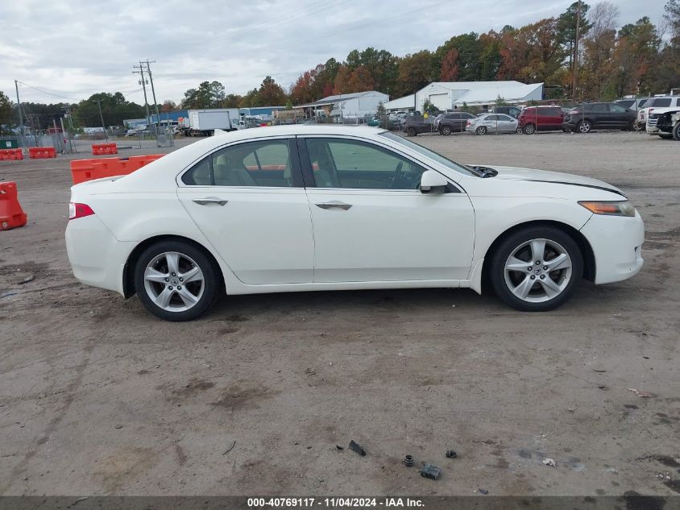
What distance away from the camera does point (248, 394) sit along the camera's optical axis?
3.63 meters

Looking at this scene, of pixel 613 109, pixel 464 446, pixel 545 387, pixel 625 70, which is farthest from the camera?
pixel 625 70

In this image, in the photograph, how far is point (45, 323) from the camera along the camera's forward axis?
16.7 feet

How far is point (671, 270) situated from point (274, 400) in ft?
14.9

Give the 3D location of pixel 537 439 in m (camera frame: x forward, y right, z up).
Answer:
(3.00, 1.07, -0.99)

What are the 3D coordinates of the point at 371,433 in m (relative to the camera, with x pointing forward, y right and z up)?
(3.11, 0.17, -1.00)

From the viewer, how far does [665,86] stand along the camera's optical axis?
67.8 m

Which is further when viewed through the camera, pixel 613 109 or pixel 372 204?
pixel 613 109

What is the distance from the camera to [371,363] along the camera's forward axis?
3.96 meters

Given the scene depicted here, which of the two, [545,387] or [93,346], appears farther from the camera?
[93,346]

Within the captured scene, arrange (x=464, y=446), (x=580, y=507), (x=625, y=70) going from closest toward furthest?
1. (x=580, y=507)
2. (x=464, y=446)
3. (x=625, y=70)

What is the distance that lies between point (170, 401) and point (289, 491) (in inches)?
49.4

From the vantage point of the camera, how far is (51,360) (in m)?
4.28

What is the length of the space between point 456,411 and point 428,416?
0.60 ft

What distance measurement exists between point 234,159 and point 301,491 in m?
2.99

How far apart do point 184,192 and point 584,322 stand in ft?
11.4

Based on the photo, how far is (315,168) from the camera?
4742 millimetres

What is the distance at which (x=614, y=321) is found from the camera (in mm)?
4525

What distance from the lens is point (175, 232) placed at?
4647 mm

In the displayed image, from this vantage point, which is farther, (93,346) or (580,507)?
(93,346)

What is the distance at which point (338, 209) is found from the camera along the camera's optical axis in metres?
4.57

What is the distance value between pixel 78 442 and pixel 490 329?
3.00m

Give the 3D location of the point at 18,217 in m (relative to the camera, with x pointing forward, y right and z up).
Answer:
(9.84, -5.70, 0.67)
